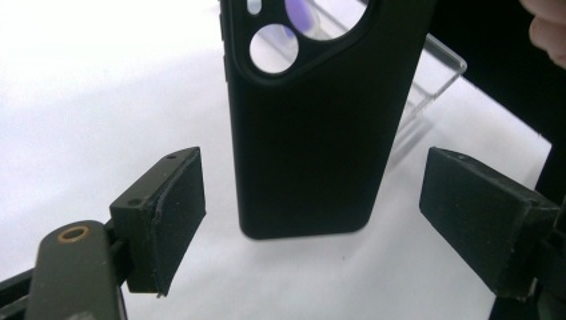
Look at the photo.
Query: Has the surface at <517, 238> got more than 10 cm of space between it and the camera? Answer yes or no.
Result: no
